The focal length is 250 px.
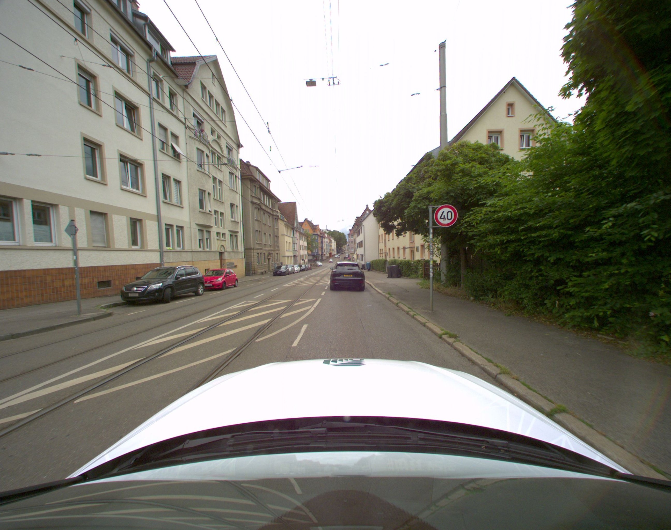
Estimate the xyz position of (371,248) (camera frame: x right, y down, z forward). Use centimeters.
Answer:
(617, -291, 5014)

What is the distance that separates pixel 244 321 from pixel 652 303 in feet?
25.9

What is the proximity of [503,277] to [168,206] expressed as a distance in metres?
19.8

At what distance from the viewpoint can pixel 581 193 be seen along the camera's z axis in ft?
14.5

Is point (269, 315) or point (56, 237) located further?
point (56, 237)

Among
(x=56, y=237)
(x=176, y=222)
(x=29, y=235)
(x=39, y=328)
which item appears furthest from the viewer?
(x=176, y=222)

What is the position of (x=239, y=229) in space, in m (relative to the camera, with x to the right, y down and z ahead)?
(-11.72, -3.85, 29.16)

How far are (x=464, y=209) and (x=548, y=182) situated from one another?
2.63m

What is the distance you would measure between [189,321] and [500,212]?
884 cm

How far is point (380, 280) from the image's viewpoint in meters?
17.6

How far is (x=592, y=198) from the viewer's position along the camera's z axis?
157 inches

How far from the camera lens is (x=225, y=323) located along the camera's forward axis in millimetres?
6763

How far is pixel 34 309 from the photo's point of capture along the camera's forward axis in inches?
352

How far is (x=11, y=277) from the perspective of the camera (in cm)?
886

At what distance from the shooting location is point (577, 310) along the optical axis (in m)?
4.48

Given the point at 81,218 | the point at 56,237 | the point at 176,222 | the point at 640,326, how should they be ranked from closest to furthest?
the point at 640,326 → the point at 56,237 → the point at 81,218 → the point at 176,222

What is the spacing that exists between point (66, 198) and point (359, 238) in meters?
50.0

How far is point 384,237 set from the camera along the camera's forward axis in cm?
4349

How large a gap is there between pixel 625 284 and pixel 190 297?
15314 mm

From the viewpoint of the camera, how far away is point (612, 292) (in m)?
4.00

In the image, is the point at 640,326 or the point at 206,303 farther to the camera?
the point at 206,303

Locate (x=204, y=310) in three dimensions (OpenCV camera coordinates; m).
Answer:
(-4.80, 1.65, 8.87)

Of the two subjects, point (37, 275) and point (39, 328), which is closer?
point (39, 328)
